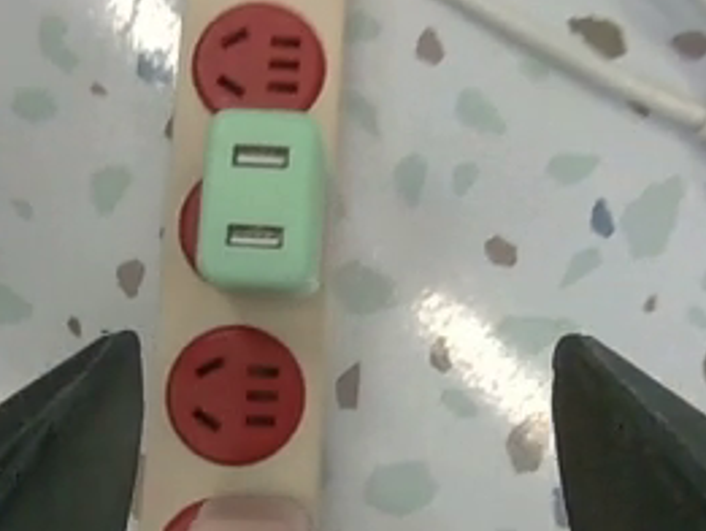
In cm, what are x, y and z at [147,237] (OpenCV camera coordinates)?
(-6.1, -0.9, 31.6)

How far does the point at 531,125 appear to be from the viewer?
320 mm

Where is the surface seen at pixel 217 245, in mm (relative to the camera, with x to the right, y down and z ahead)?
(-30, -5, 235)

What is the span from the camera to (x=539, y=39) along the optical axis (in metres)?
0.32

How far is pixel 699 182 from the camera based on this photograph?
0.32 metres

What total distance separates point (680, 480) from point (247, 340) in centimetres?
19.7

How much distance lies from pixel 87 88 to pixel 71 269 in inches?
2.18

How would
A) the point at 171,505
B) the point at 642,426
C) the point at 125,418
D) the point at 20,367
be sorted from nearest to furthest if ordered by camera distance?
the point at 642,426 → the point at 125,418 → the point at 171,505 → the point at 20,367

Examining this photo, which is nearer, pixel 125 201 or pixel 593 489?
pixel 593 489

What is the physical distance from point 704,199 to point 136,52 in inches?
6.97

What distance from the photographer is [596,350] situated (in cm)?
13.8

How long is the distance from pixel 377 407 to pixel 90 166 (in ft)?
0.37

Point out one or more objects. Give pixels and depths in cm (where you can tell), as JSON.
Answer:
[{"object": "green plug", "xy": [266, 199], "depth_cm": 23.6}, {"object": "beige power strip", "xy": [252, 310]}]

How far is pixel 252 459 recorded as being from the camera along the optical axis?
10.99 inches

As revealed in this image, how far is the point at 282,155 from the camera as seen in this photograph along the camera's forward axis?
0.24 m

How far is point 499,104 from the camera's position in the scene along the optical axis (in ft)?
1.05

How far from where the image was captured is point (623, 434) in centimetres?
10.9

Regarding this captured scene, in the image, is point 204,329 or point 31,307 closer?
point 204,329
